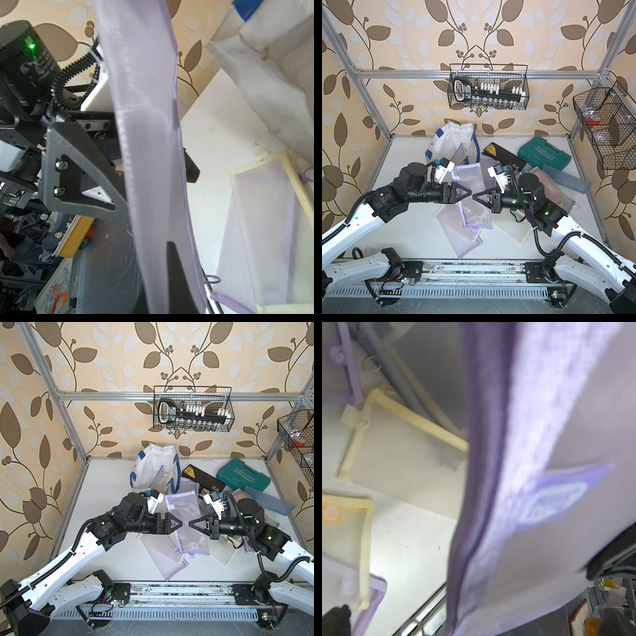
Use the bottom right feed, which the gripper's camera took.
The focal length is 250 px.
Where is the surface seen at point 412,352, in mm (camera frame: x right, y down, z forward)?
(-93, -165, 349)

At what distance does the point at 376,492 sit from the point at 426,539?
9.9 cm

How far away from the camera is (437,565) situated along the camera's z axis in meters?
0.38

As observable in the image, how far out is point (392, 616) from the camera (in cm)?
31.9

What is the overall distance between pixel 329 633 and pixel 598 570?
12.6 centimetres

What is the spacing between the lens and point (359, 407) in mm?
316

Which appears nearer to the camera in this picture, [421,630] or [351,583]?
[351,583]

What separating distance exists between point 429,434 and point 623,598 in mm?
876

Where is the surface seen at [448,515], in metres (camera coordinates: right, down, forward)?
(-0.049, 0.055, 0.405)

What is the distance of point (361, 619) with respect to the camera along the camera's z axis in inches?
11.43

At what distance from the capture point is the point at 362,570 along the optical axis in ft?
0.98

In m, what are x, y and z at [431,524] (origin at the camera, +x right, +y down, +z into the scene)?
(-0.071, 0.064, 0.379)

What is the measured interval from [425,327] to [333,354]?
128 millimetres

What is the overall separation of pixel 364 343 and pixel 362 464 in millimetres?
145

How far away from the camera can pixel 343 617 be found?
0.09 metres

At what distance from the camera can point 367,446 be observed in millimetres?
318

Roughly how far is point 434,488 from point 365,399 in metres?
0.15

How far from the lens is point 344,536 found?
28.7 centimetres

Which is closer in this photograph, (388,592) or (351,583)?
(351,583)

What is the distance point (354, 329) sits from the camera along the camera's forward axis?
1.057 ft
